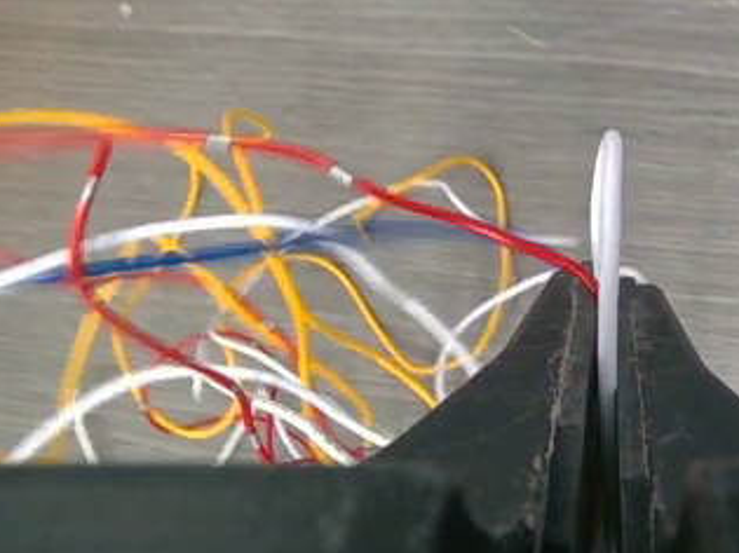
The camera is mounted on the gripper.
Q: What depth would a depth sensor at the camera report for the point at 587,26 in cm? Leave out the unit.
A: 28.2
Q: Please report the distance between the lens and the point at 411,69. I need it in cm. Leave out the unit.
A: 30.6
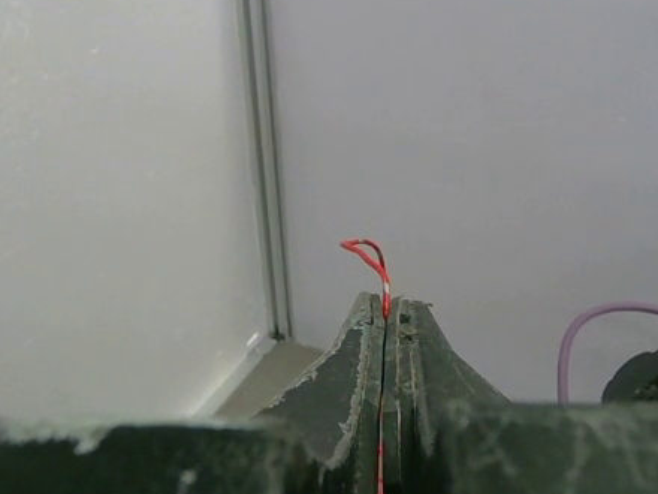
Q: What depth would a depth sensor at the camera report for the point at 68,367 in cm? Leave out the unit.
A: 67.2
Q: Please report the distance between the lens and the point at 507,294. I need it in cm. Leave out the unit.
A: 82.6
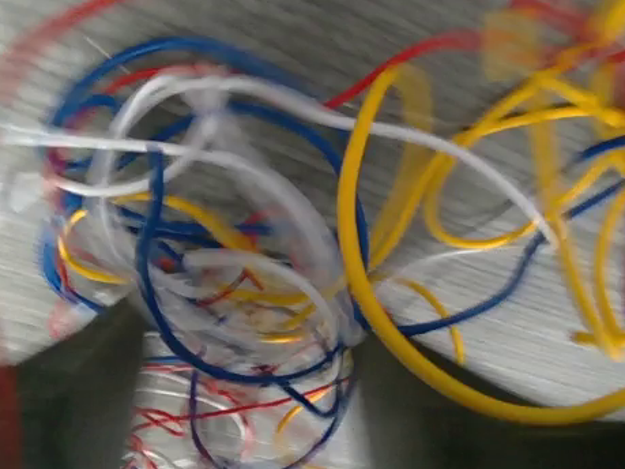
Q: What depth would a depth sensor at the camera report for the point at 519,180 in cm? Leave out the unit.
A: 13.3
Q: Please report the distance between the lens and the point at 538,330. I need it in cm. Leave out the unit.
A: 17.9
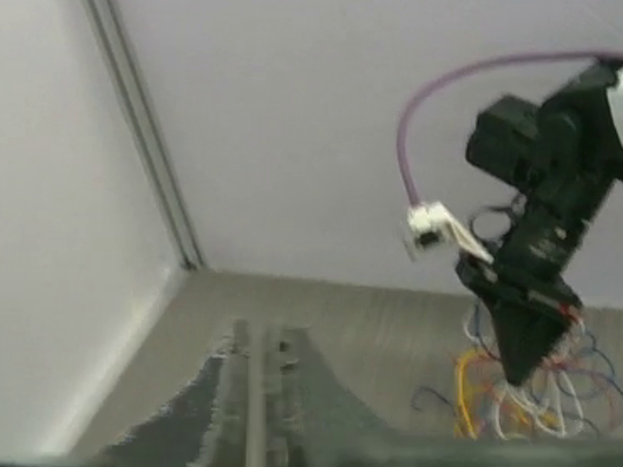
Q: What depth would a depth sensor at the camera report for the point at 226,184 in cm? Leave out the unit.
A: 101.4
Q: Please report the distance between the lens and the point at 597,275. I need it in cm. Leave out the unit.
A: 91.3
